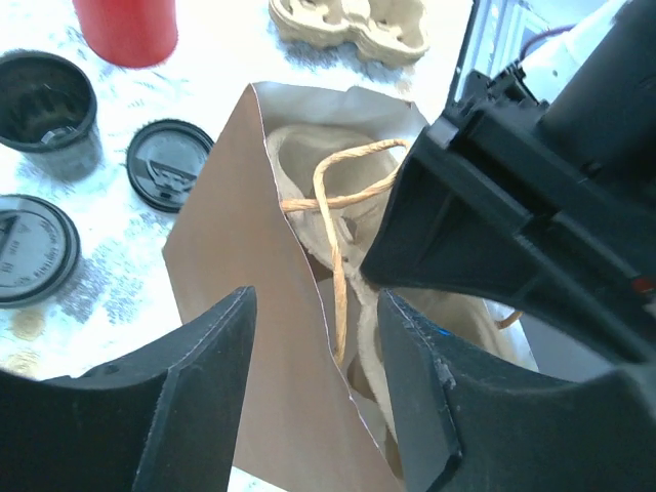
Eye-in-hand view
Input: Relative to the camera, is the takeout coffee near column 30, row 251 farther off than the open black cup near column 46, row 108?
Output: No
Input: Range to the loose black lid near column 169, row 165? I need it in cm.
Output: 41.5 cm
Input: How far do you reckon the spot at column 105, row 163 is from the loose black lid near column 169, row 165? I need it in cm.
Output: 7.8 cm
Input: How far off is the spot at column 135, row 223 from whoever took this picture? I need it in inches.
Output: 16.8 in
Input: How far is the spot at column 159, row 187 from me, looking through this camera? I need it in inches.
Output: 16.2 in
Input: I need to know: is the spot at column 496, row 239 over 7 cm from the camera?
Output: Yes
